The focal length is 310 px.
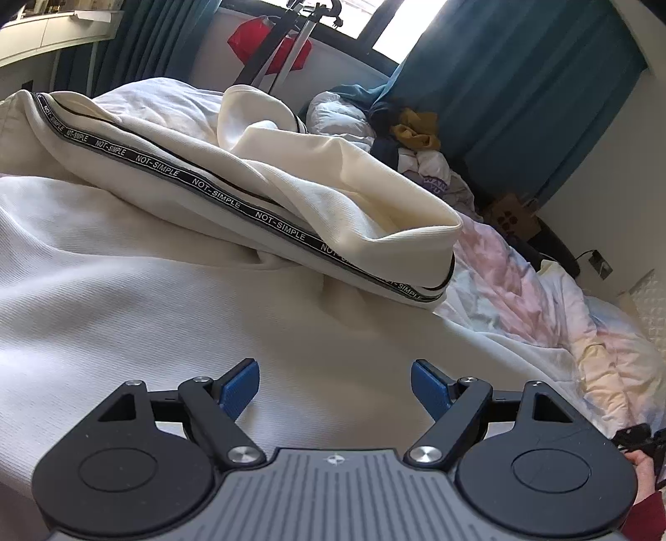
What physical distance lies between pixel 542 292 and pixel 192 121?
0.831 metres

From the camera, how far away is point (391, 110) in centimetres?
116.6

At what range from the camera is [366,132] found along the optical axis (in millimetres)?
1122

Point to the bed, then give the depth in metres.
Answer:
(541,291), 0.662 metres

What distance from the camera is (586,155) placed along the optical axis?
1469 mm

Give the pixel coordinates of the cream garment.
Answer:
[175, 291]

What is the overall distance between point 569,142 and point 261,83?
189.6 cm

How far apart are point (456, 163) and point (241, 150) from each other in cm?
136.4

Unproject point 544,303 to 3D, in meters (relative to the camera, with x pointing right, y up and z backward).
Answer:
(0.510, -0.036, -0.638)

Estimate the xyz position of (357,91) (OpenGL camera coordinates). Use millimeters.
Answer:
(102, 895, -1216)

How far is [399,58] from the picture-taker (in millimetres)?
1361

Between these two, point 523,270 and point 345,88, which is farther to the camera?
point 345,88

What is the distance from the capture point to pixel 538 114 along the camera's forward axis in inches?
53.16

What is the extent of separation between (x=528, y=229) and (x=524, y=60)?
1009 mm

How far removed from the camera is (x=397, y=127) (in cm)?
114.3

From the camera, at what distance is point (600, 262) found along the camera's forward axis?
4.327 ft

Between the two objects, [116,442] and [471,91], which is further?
[471,91]

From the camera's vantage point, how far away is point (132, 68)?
107.0 centimetres

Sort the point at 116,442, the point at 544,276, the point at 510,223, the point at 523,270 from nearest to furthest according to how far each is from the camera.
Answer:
the point at 116,442, the point at 523,270, the point at 544,276, the point at 510,223
